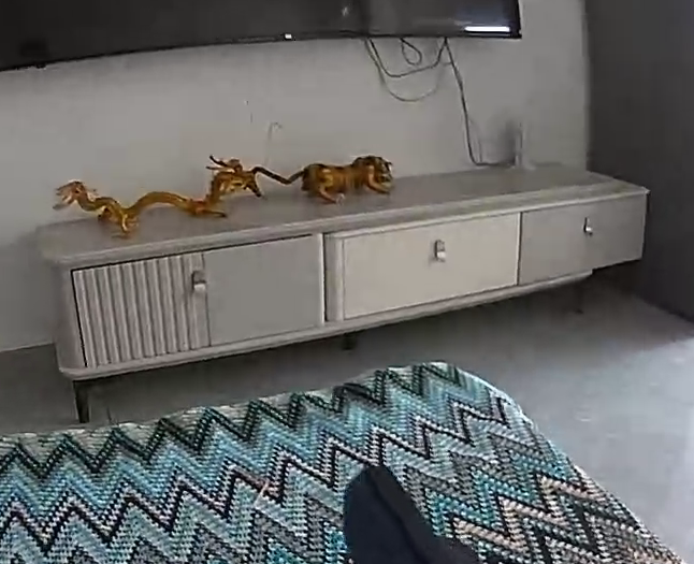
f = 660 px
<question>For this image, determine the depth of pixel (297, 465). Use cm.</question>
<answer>51.3 cm</answer>
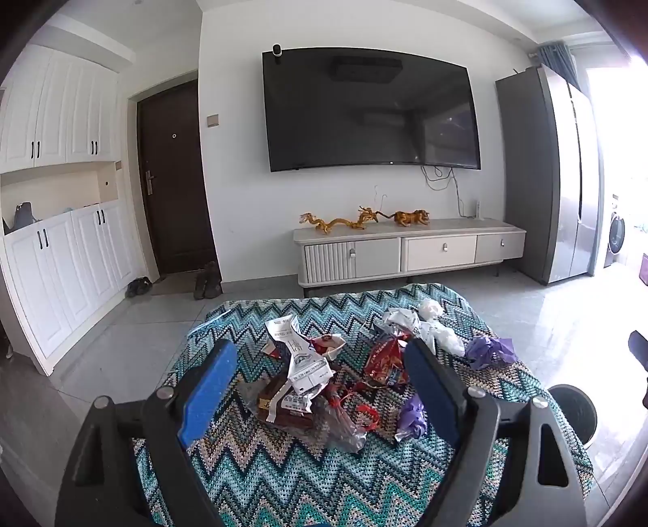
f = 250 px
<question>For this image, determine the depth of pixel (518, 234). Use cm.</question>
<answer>150.3 cm</answer>
